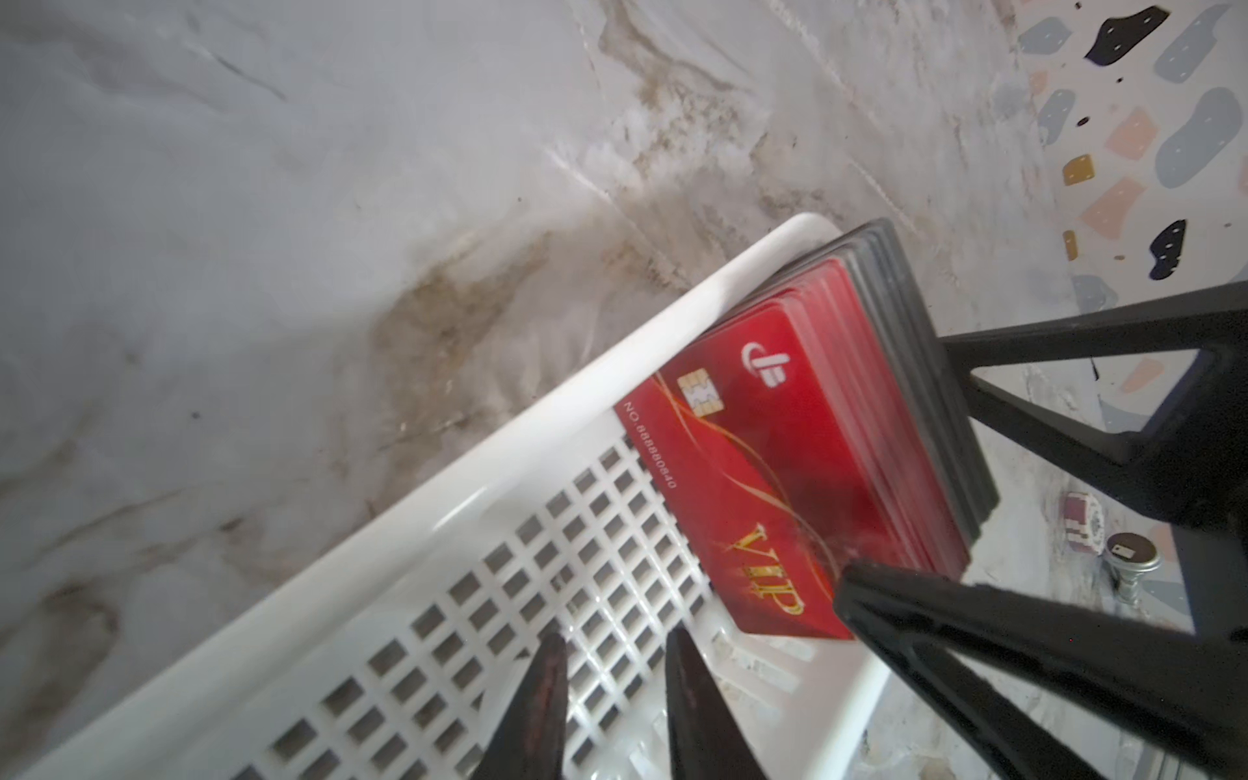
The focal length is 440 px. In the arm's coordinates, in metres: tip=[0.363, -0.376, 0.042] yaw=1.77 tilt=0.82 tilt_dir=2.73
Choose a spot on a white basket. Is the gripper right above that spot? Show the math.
White basket: pixel (357, 678)
Spot straight below the gripper: (573, 627)
Gap right in the picture ≈ -0.048 m
Gap up in the picture ≈ -0.001 m
Picture right, in the arm's axes = (cos(yaw), sin(yaw)) = (cos(1.77), sin(1.77)) = (-0.198, 0.980)
Picture up, in the arm's axes = (-sin(yaw), cos(yaw)) = (-0.980, -0.198)
Move = gap right · picture right + gap up · picture up = -0.048 · (-0.198, 0.980) + (-0.001) · (-0.980, -0.198) = (0.010, -0.047) m
New position = tip + move = (0.363, -0.376) + (0.010, -0.047) = (0.373, -0.423) m
Length of the move = √(0.010² + (-0.047)²) = 0.048 m
Lined up (within 0.02 m)? 0.048 ≥ 0.02, so no
